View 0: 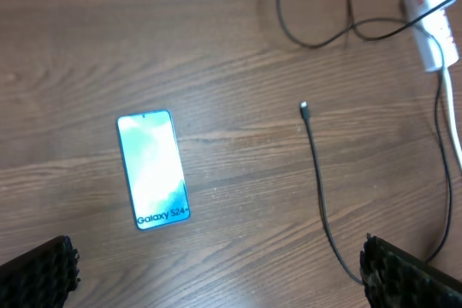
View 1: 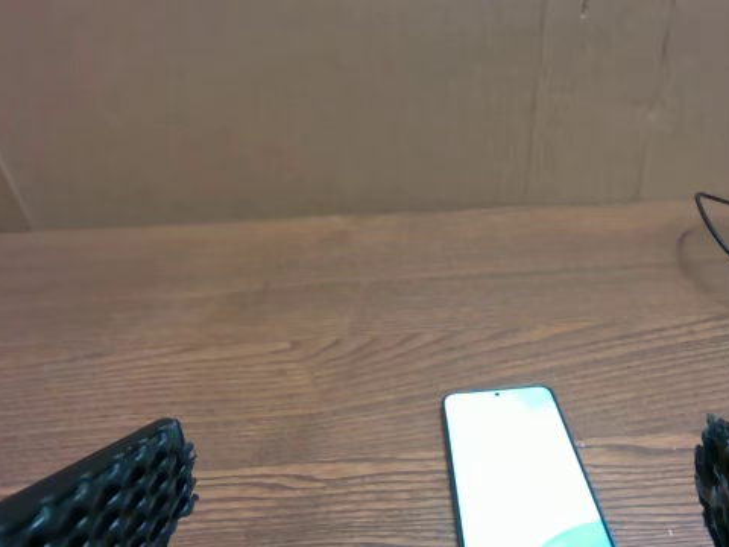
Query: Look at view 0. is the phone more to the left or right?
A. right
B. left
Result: B
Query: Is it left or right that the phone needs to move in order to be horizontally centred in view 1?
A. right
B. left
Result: B
